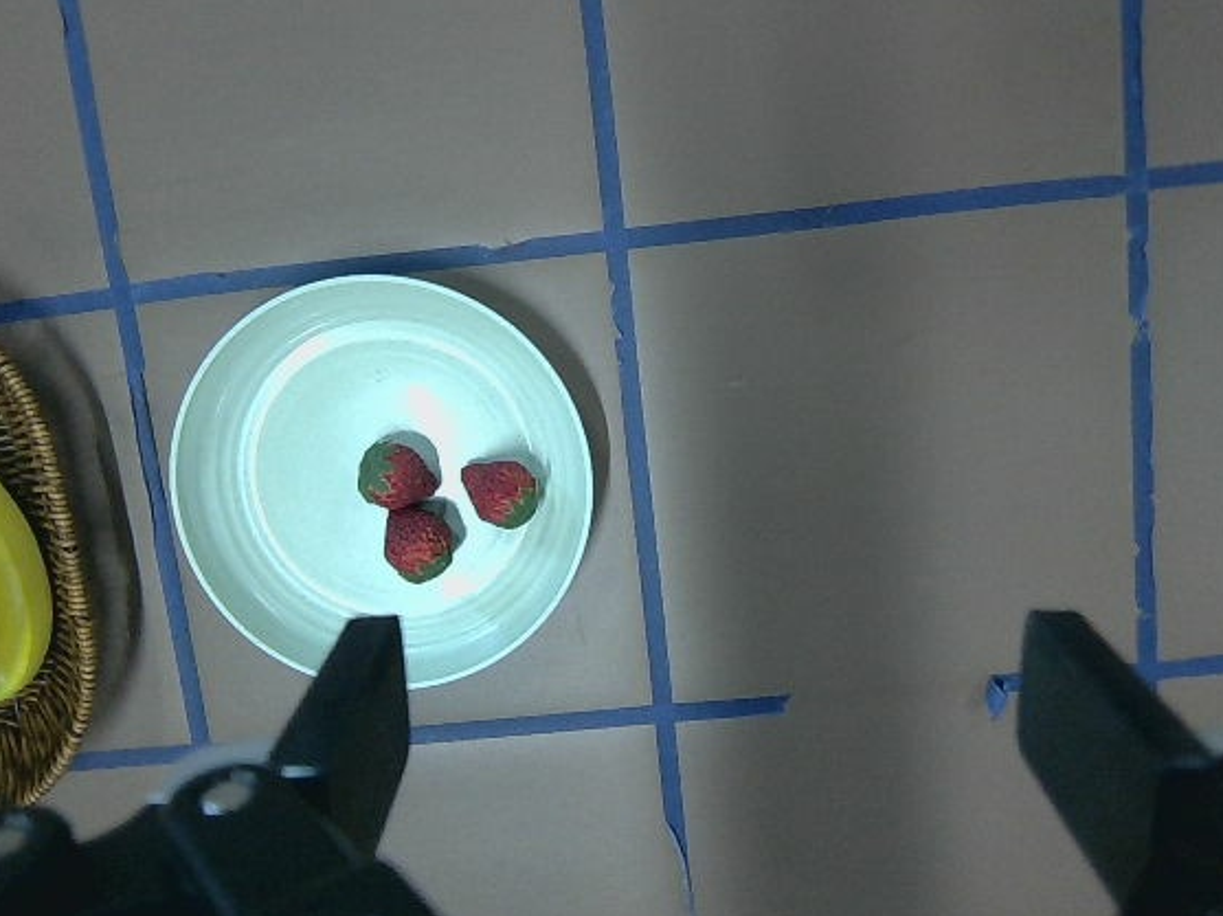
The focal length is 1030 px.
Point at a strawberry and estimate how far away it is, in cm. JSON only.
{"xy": [503, 493], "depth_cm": 46.7}
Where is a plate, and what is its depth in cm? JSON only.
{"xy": [352, 361], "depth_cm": 48.4}
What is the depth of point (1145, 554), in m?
0.493
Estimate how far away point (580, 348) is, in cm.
48.7
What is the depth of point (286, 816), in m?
0.099
